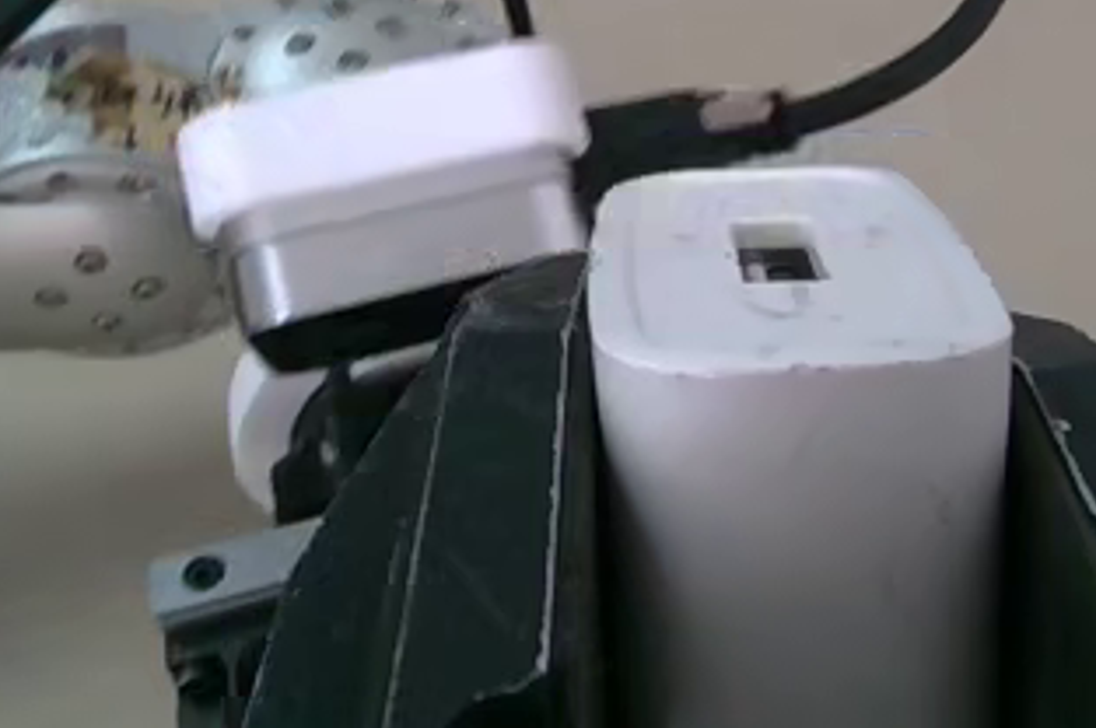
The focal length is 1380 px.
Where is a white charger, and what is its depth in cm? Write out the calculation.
Location: (793, 509)
Endpoints: (617, 579), (999, 574)
Apparent size = √((999 - 617)² + (579 - 574)²) = 382 px
Physical size ≈ 2.0 cm
Depth = focal length × physical size / apparent size = 1380 × 2.0 / 382 = 7.2 cm
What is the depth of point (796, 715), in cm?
7.3
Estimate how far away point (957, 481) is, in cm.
7.1
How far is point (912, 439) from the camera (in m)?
0.070
